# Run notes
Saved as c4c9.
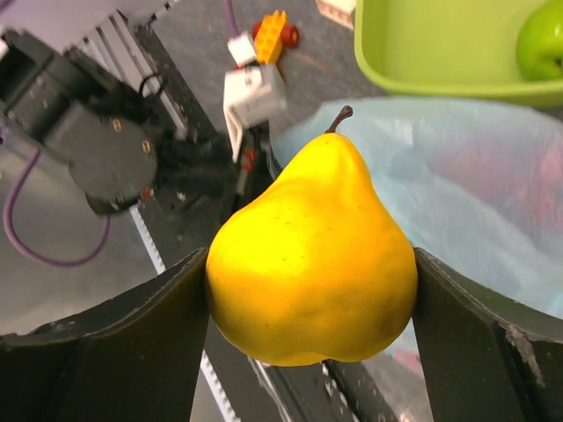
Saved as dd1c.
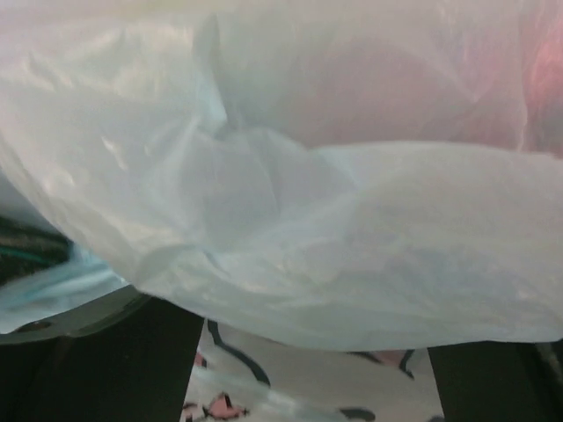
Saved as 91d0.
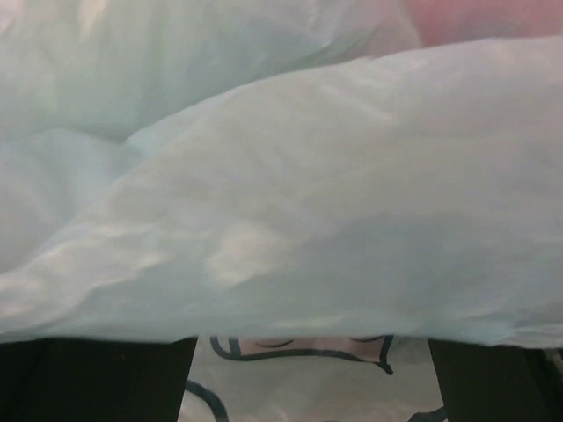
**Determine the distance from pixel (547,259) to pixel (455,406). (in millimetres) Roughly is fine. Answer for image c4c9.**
approximately 227 millimeters

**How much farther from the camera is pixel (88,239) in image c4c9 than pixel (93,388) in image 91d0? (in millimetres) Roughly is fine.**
486 millimeters

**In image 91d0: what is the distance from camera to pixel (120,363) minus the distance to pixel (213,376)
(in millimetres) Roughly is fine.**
approximately -110 millimeters

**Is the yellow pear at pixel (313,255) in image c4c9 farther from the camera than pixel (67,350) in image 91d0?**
yes

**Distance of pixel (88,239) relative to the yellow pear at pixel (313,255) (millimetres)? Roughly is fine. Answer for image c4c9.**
approximately 535 millimeters

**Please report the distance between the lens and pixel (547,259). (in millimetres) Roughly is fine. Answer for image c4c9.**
approximately 262 millimeters

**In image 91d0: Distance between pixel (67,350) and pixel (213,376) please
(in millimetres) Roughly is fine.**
approximately 140 millimeters

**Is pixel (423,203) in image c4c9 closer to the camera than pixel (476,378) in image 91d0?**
no

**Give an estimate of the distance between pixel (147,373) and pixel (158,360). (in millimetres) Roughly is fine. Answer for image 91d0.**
approximately 7 millimeters

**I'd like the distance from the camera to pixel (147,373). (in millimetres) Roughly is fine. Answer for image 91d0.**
approximately 98 millimeters

